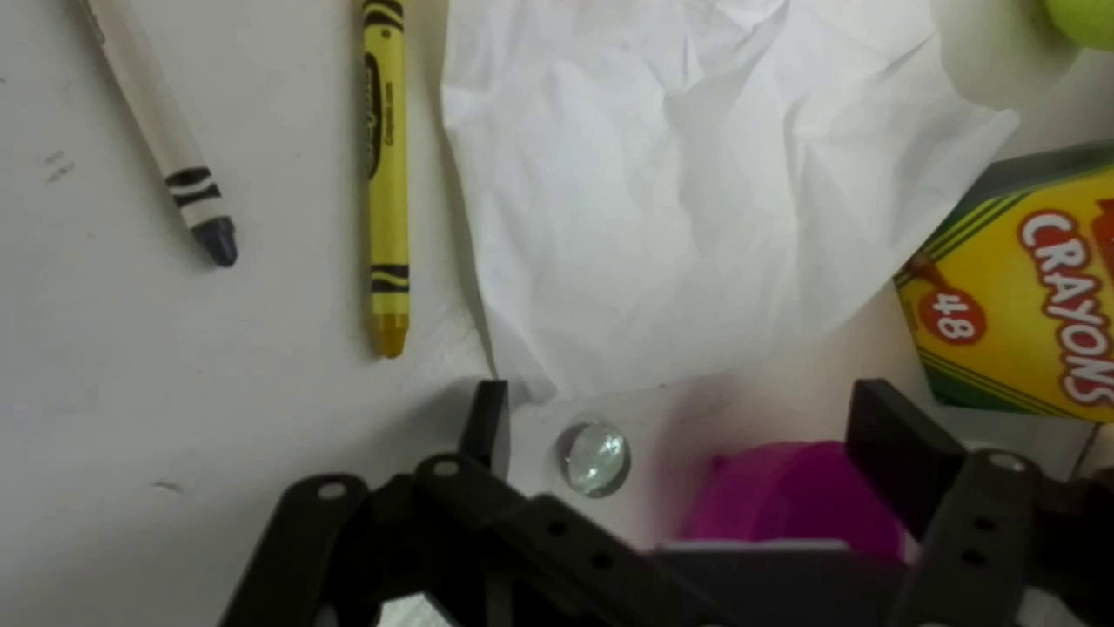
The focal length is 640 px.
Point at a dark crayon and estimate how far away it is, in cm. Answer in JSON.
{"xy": [166, 130], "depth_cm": 12.9}
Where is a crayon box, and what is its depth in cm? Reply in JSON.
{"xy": [1027, 296], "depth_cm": 18.7}
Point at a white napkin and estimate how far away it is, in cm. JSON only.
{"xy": [661, 208], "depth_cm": 18.4}
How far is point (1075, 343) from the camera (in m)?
0.182
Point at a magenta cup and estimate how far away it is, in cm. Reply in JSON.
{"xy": [804, 488], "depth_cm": 17.7}
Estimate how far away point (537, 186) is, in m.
0.168
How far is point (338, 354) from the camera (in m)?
0.147
